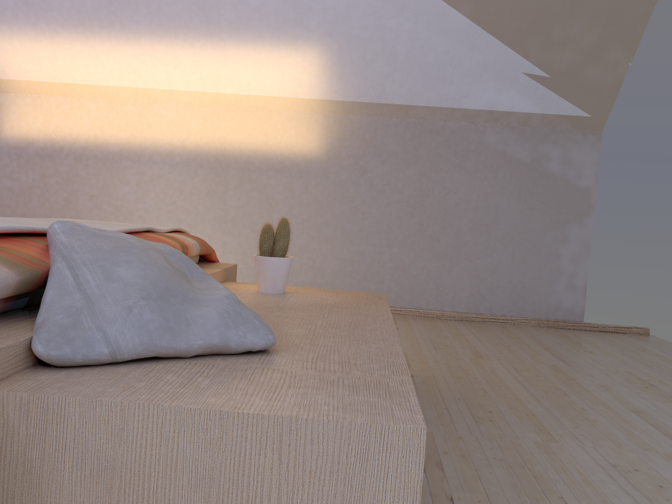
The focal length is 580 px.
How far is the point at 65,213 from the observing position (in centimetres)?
377

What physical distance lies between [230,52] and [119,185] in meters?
1.12

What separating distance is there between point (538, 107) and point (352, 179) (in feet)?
3.94

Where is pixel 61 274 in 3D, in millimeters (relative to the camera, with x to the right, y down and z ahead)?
(-515, 42, 1092)

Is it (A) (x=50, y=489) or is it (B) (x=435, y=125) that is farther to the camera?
(B) (x=435, y=125)

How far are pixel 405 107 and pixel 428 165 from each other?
1.26 ft

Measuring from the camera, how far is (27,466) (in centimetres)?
84

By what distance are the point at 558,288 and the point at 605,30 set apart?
4.96 feet

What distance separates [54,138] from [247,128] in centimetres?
125

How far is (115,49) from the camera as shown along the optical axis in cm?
346

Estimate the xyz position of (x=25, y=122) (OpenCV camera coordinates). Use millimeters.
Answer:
(-2002, -835, 3750)

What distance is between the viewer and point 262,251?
6.82 ft

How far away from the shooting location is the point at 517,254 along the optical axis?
365 cm

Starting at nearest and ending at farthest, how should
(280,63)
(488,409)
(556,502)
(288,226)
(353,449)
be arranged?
(353,449)
(556,502)
(488,409)
(288,226)
(280,63)

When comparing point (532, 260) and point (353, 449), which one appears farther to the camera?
point (532, 260)

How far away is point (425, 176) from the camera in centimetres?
365

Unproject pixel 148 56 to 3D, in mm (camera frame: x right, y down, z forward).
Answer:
(-1117, -1168, 3470)

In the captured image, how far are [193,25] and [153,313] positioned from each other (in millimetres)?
2684

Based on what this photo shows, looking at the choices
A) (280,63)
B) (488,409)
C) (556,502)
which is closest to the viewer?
(556,502)

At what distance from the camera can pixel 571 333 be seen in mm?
3509

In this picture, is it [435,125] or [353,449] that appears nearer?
[353,449]

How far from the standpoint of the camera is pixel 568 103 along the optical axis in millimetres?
3466

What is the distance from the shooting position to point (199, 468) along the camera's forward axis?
2.73 ft
